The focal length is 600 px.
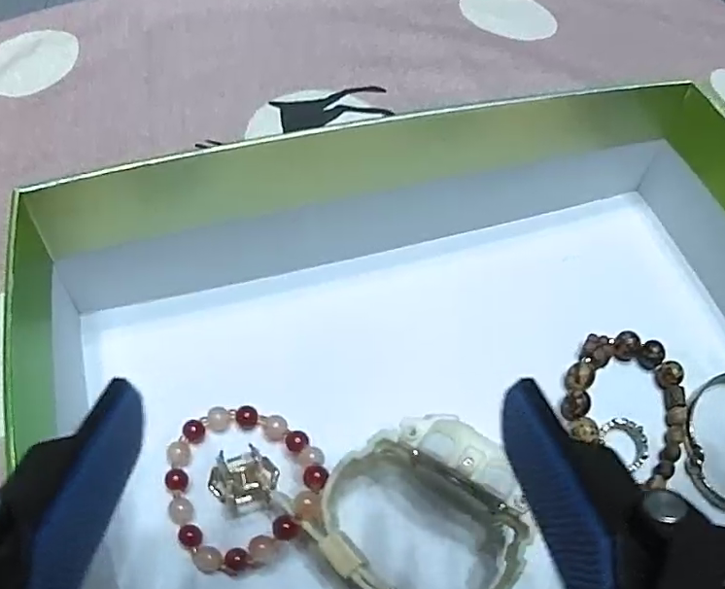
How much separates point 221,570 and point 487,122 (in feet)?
0.577

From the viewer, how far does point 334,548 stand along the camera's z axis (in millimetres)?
164

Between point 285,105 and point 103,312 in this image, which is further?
point 285,105

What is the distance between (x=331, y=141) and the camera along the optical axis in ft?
0.610

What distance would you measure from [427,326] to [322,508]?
88 mm

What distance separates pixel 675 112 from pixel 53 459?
271 mm

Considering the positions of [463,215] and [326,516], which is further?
[463,215]

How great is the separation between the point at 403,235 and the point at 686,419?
0.462ft

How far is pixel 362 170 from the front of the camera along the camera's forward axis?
0.202 meters

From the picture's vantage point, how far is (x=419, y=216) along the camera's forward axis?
236 mm

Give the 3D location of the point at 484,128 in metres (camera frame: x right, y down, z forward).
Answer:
(0.044, -0.059, 0.206)

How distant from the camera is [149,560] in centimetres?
17.1

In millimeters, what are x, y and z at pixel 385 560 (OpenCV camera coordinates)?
(8, 86, 180)

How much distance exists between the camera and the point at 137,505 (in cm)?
18.0

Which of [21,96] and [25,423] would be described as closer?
[25,423]

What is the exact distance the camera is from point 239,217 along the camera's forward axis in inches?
7.87

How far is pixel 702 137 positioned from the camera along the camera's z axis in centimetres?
23.1
